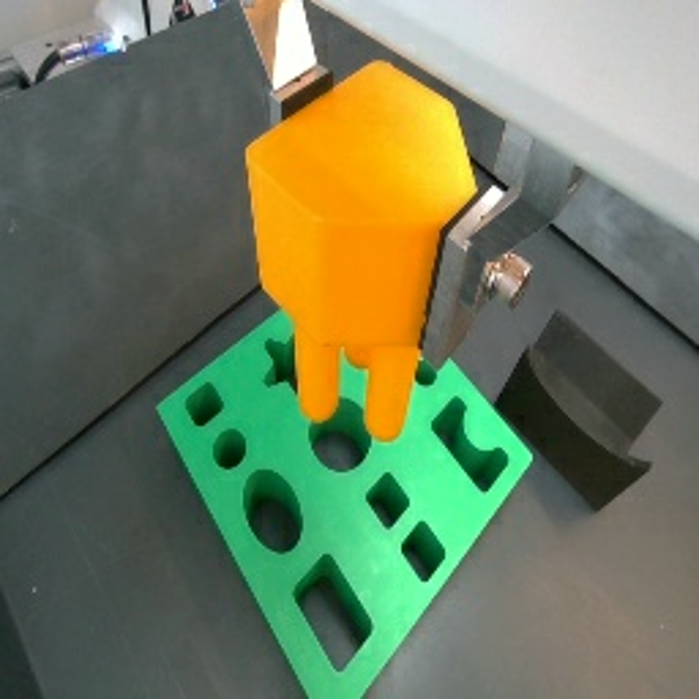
Measured from the camera, the green block located at (326, 520) is 32.4 centimetres away.
Point (80, 126) appears at a camera distance of 36.0 centimetres.
In the depth comparison of point (430, 214) and point (42, 629), the closer one is point (430, 214).
When point (151, 361) and point (572, 656) are compared by distance to the camera, the closer is point (572, 656).
The camera depth at point (99, 331) is 39.0 centimetres.
